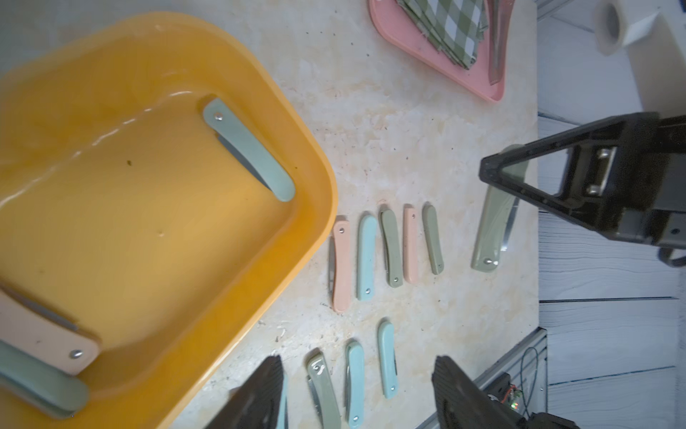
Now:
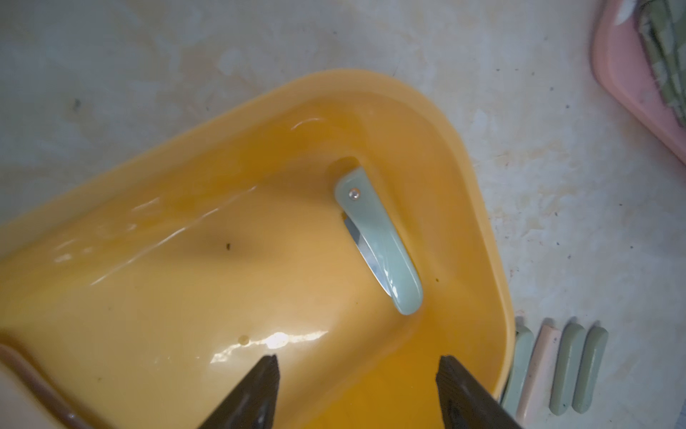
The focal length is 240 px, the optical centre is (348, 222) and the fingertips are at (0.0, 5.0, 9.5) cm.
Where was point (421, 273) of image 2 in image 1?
[286, 168]
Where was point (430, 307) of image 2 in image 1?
[302, 192]
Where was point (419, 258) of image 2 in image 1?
[281, 157]
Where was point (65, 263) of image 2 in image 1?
out of view
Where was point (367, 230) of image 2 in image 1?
[236, 141]
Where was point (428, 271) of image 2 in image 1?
[290, 164]
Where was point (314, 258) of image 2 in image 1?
[202, 167]
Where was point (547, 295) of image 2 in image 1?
[399, 187]
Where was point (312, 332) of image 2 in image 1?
[217, 224]
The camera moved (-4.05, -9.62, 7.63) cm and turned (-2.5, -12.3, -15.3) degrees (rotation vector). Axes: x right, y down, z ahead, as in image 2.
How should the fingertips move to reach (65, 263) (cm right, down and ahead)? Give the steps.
Match in image 1: out of view, so can't triangulate
Depth ≈ 10.2 cm
Right of the camera ≈ -12.1 cm
Down from the camera ≈ 1.6 cm
From the fingertips = (right, down, depth) - fingertips = (-12.1, 1.6, 10.2) - (0.0, 5.0, 9.5) = (-12.1, -3.4, 0.7) cm
Between the fingers? no
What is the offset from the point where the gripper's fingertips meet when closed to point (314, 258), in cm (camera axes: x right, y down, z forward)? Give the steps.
Match in image 1: (202, 167)
Lens distortion: small
Corrected for the turn = (202, 167) rotated by (2.5, 12.3, 15.3) degrees = (282, 134)
Shift in y = 134 - 258 = -124 px
Pixels from centre = 134 - 222 = -88 px
Depth = (focal length × move down - pixels from centre × move ahead) / shift = (240 × (-9.62) - (-88) × 7.63) / (-124) = (-2308.8 - (-671.44)) / (-124) = -1637.36 / (-124) = 13.2 cm
Right of the camera ≈ -1.9 cm
Down from the camera ≈ 1.8 cm
From the fingertips = (right, down, depth) - fingertips = (-1.9, 1.8, 13.2) - (0.0, 5.0, 9.5) = (-1.9, -3.2, 3.7) cm
Between the fingers? no
